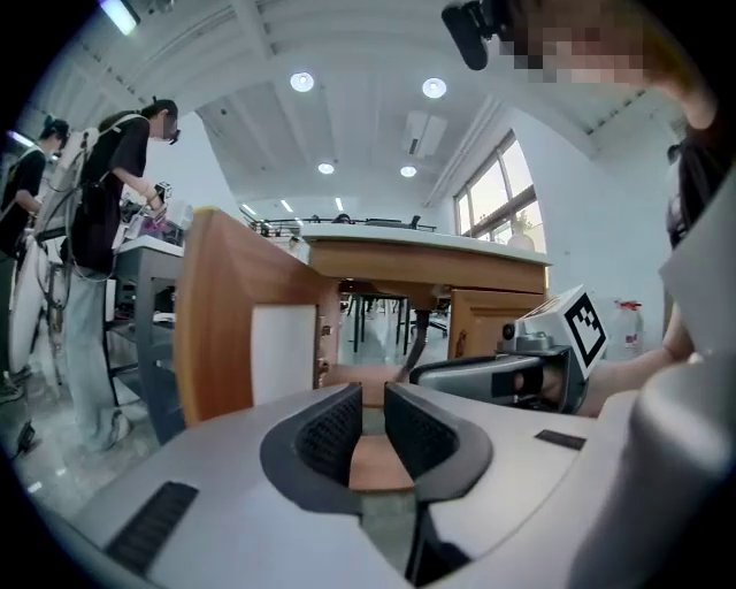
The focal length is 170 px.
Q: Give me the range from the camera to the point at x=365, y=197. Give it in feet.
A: about 22.1 feet
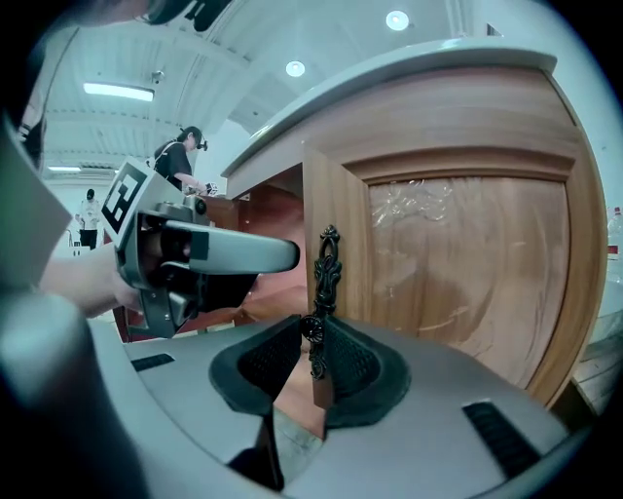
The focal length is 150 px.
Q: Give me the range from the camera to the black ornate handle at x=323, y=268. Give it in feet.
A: about 0.3 feet
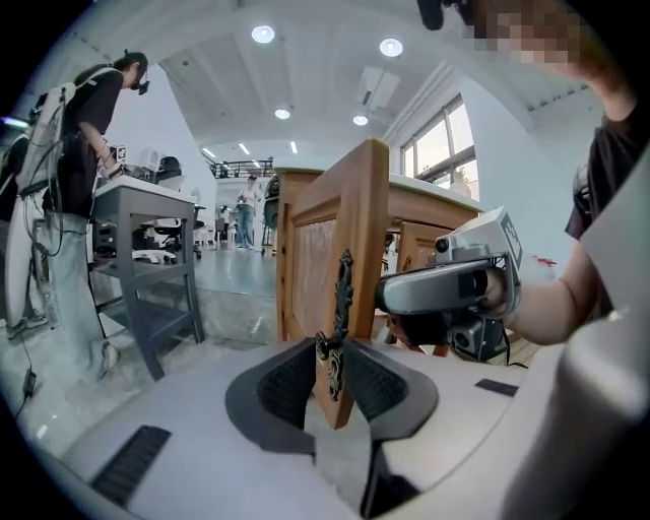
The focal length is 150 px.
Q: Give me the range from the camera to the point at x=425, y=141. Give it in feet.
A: about 11.7 feet
